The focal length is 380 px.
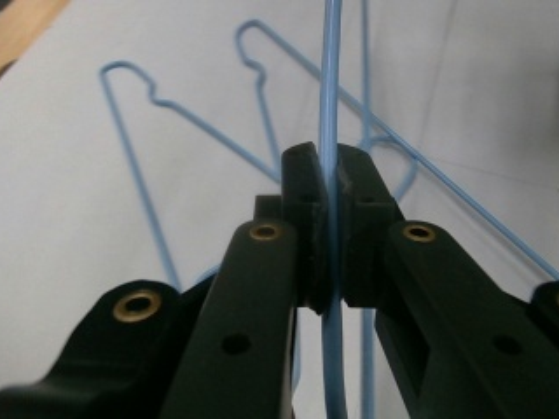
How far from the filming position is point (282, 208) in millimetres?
88

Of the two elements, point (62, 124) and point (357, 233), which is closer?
point (357, 233)

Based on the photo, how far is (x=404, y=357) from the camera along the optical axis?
0.242ft

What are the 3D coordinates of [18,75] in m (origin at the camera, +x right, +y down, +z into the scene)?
(-0.250, -0.128, 0.372)

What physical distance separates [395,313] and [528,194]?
0.25 m

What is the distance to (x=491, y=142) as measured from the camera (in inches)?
11.44

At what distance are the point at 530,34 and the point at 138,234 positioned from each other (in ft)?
1.26

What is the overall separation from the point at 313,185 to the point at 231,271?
3.5cm

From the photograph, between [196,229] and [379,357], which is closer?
[379,357]

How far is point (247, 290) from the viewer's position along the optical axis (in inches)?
2.52

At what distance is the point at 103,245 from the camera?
281mm

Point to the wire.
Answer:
[327, 86]

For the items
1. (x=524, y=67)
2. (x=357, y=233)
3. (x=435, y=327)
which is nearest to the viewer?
(x=435, y=327)

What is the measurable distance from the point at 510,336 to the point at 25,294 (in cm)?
30.3

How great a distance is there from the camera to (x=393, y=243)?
0.07 meters

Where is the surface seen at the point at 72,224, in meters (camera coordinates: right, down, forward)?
(-0.155, 0.011, 0.291)

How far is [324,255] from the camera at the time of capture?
90mm

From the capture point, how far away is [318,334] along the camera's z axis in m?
0.24
